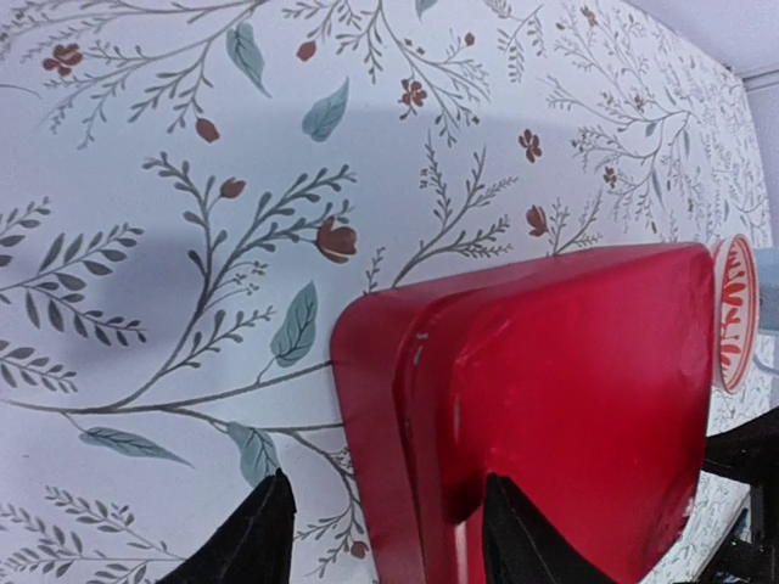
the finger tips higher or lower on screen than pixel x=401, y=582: Higher.
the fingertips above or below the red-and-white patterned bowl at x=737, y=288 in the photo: Below.
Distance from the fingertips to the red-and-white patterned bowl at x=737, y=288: 33.1 centimeters.
